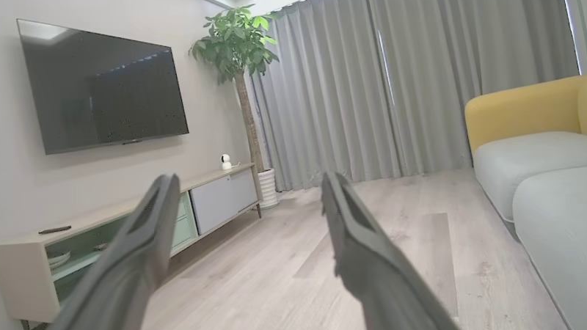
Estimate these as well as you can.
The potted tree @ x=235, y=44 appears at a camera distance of 3.2 metres.
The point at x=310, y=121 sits 4.1 metres from the camera.
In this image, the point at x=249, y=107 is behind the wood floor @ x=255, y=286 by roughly 1.7 metres.
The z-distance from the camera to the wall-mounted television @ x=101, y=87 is 2.1 metres.
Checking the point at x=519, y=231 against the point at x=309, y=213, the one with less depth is the point at x=519, y=231.
